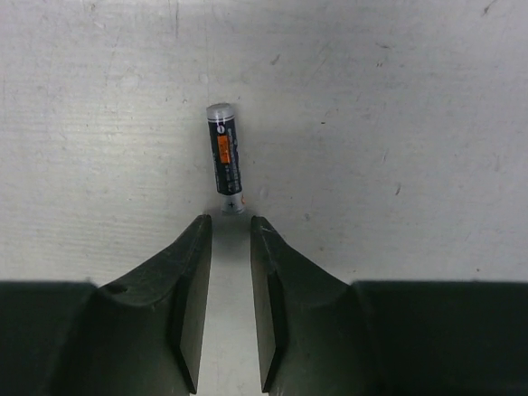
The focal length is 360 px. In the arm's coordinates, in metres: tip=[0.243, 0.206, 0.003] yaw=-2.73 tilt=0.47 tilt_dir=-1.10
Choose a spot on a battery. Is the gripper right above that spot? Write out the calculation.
Battery: pixel (219, 113)
Going straight down, the gripper lands at: (229, 221)
Gap right in the picture ≈ -0.004 m
Gap up in the picture ≈ 0.046 m
Picture right, in the arm's axes = (cos(yaw), sin(yaw)) = (cos(-2.73), sin(-2.73)) = (-0.916, -0.400)
Picture up, in the arm's axes = (-sin(yaw), cos(yaw)) = (0.400, -0.916)
Move = gap right · picture right + gap up · picture up = -0.004 · (-0.916, -0.400) + 0.046 · (0.400, -0.916) = (0.022, -0.041) m
New position = tip + move = (0.243, 0.206) + (0.022, -0.041) = (0.265, 0.165) m
Distance to move = √(0.022² + (-0.041)²) = 0.047 m
Lined up (within 0.02 m)? 0.047 ≥ 0.02, so no
